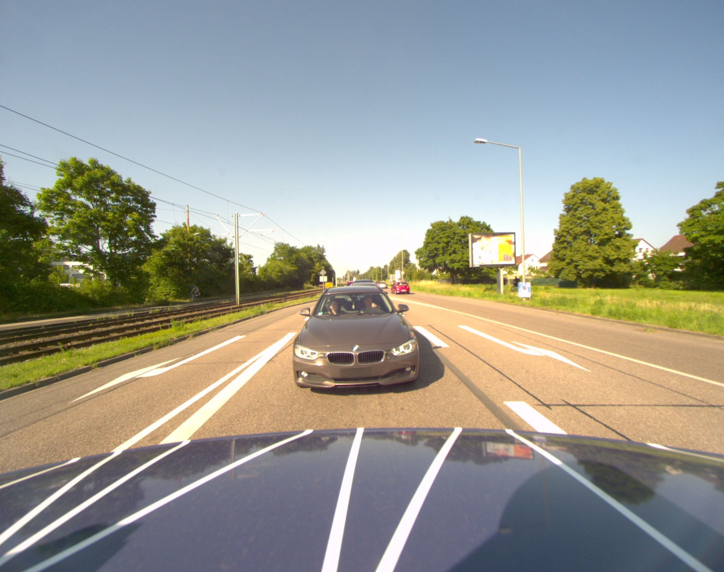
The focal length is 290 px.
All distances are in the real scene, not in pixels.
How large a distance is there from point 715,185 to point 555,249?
15.7m

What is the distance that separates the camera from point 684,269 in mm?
33760

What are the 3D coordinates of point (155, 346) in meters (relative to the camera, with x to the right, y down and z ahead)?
(-5.62, 1.64, 7.89)

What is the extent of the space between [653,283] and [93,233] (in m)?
60.6

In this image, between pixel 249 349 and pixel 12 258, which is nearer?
pixel 249 349

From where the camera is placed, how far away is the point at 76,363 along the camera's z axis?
6473mm

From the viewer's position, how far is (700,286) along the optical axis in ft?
106

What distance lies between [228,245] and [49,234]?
20013 mm

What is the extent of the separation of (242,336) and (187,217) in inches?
1243

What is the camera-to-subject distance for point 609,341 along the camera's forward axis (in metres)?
7.71

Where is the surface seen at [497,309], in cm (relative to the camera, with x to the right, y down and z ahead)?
(746, 129, 1593)

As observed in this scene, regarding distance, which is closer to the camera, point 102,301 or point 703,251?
point 102,301

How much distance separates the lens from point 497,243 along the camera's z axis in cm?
2407

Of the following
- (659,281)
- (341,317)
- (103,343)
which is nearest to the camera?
(341,317)

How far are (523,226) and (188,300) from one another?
104ft

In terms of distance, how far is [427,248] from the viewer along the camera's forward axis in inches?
2479

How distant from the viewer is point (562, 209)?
40.9 meters

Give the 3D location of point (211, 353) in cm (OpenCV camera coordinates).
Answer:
(-386, 173, 742)

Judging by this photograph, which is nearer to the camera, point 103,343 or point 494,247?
point 103,343

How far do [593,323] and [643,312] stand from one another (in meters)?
1.47

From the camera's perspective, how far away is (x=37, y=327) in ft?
45.5

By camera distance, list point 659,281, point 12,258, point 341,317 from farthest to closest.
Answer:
1. point 659,281
2. point 12,258
3. point 341,317

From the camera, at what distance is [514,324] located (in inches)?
424
